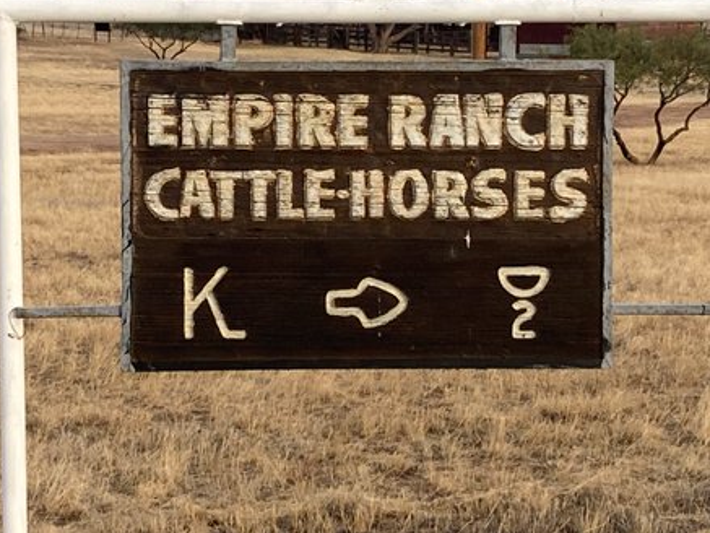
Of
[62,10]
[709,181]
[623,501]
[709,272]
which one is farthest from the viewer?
[709,181]

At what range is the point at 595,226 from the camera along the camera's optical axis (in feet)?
13.2

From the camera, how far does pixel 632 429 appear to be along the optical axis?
759cm

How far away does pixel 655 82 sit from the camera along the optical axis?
30.3 meters

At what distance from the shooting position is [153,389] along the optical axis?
8667mm

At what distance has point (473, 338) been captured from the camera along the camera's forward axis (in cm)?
405

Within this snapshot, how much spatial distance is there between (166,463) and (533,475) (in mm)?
1686

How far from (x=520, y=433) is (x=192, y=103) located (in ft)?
13.2

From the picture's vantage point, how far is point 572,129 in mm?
3992

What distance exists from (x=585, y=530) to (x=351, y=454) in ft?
5.91

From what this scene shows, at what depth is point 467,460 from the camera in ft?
23.3

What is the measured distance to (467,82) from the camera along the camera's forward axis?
13.1 ft

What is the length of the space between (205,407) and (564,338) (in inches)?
175

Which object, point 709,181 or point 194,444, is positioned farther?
point 709,181

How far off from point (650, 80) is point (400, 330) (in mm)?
26347

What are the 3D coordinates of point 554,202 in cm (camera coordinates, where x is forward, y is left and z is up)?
(402, -54, 17)

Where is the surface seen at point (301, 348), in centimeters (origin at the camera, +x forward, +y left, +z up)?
(406, 15, -22)

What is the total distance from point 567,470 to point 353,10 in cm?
354

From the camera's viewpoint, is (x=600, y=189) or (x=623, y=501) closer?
(x=600, y=189)

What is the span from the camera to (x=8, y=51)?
161 inches

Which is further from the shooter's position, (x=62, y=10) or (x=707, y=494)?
(x=707, y=494)

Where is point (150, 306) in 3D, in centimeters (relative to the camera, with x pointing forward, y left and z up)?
(405, 56, -11)

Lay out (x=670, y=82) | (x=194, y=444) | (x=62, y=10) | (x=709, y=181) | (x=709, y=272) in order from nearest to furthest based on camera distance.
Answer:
(x=62, y=10) < (x=194, y=444) < (x=709, y=272) < (x=709, y=181) < (x=670, y=82)
